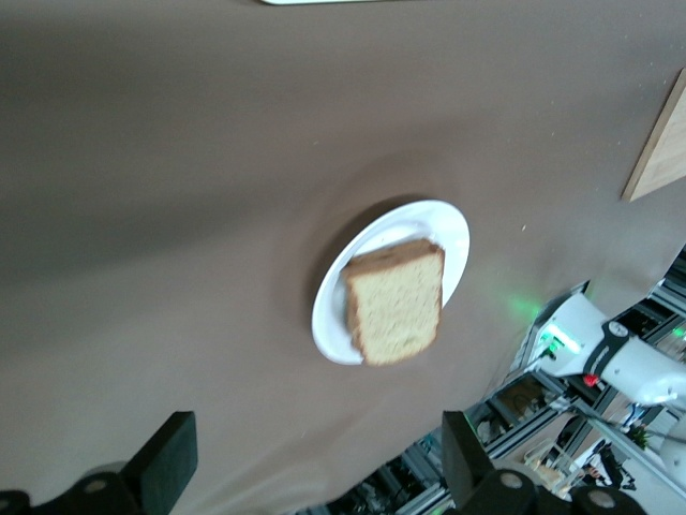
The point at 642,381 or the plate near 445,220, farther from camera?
I think the point at 642,381.

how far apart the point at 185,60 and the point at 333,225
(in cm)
That's roughly 19.9cm.

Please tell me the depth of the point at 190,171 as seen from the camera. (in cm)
30.8cm from the camera.

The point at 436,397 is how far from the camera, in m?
0.803m.

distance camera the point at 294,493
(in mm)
The point at 294,493 sits about 682mm away.

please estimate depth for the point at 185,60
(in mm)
The depth is 269mm.

